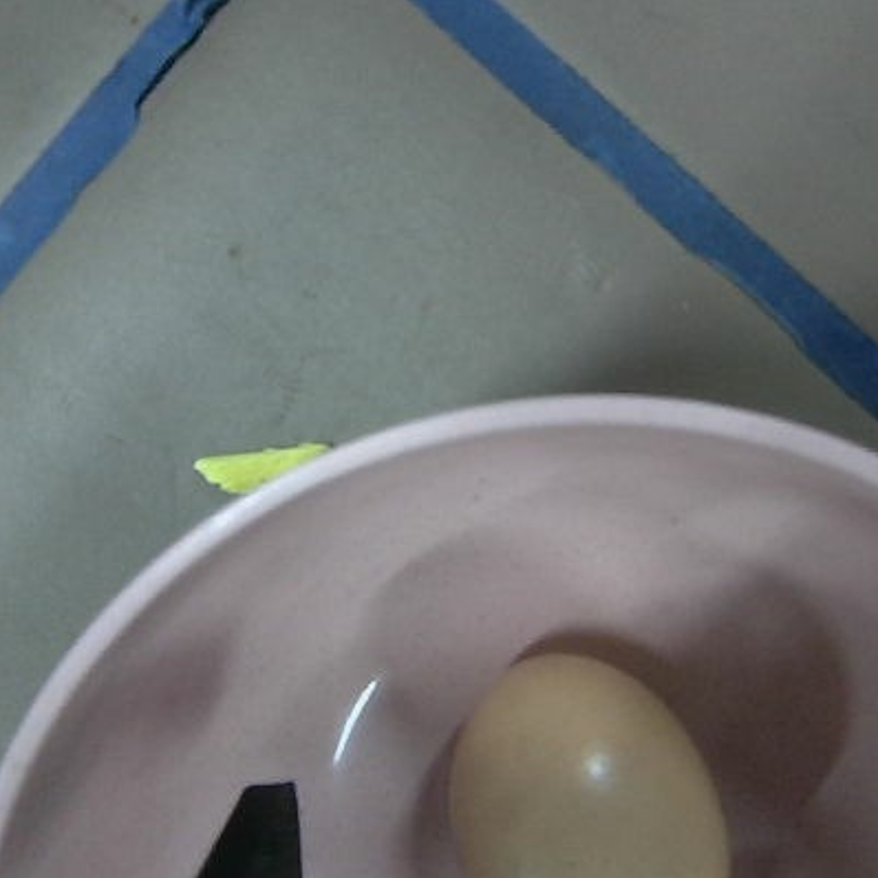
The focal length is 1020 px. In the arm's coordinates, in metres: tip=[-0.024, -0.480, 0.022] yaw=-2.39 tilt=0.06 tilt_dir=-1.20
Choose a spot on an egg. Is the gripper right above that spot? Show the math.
Egg: pixel (590, 837)
Where the gripper would land: (594, 809)
Offset right in the image ≈ -0.001 m
Offset up in the image ≈ -0.001 m
Image right, in the arm's axes = (cos(yaw), sin(yaw)) = (cos(-2.39), sin(-2.39)) = (-0.731, -0.683)
Image up, in the arm's axes = (-sin(yaw), cos(yaw)) = (0.683, -0.731)
Move = offset right × image right + offset up × image up = -0.001 × (-0.731, -0.683) + (-0.001) × (0.683, -0.731) = (0.000, 0.001) m
New position = tip + move = (-0.024, -0.480) + (0.000, 0.001) = (-0.024, -0.479) m
Distance to move = √(0.000² + 0.001²) = 0.001 m
Lined up (within 0.02 m)? 0.001 < 0.02, so yes
